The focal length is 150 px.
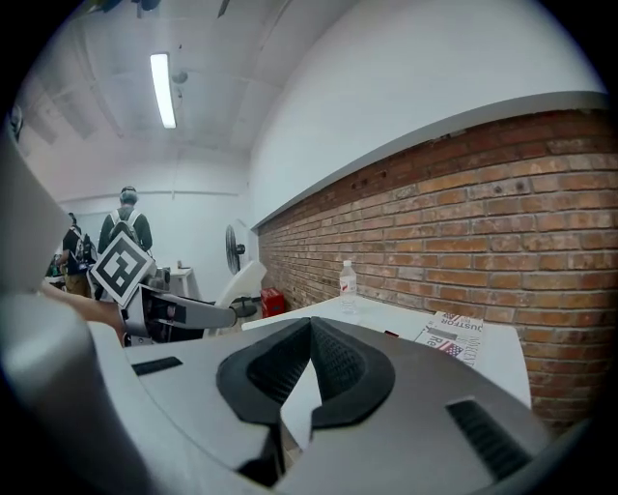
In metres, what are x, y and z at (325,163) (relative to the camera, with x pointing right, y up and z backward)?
(0.089, 0.470, -0.762)

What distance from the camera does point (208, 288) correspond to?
2.32 meters

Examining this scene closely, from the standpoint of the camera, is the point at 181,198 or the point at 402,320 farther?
the point at 181,198

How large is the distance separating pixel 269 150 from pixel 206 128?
5.269 ft

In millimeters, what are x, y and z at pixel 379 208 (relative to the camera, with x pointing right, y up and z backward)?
(341, 187, -662)

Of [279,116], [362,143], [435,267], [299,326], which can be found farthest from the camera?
[279,116]

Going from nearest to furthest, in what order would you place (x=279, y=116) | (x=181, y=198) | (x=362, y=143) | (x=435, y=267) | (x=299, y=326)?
(x=299, y=326)
(x=435, y=267)
(x=362, y=143)
(x=279, y=116)
(x=181, y=198)

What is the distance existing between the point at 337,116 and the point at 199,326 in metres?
1.01

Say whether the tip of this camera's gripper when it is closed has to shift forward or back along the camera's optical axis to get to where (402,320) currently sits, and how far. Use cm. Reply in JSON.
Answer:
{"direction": "forward", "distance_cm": 35.8}

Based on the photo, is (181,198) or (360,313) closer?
(360,313)

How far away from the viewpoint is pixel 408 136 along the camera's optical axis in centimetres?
39.9

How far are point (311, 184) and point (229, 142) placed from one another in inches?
107.80

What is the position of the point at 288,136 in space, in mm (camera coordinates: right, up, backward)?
(-205, 1027, -1169)

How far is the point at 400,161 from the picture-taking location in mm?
546

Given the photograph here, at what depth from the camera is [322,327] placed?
9.2 cm

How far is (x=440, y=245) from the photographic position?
441 millimetres

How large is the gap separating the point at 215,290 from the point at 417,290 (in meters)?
2.96

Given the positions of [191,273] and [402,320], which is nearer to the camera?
[402,320]

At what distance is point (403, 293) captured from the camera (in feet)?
1.87

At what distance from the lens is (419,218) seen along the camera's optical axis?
508 millimetres

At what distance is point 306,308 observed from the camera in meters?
0.67

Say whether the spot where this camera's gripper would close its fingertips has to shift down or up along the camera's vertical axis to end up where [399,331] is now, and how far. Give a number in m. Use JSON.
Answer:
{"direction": "down", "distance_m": 0.230}

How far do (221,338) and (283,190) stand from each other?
133.1cm

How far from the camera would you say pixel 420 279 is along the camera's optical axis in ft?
1.67

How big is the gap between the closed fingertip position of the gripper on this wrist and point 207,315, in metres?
0.13

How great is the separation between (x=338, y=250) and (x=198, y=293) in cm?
270.3

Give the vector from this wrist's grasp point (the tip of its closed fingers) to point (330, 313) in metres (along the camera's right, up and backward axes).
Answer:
(0.096, -0.240, -0.495)
